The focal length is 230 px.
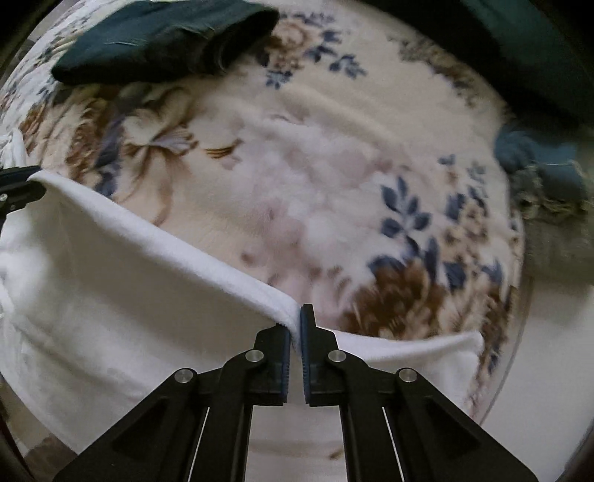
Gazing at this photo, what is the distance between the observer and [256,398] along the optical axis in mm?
60

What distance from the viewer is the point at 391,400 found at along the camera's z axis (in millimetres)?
58

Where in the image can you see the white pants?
(111, 281)
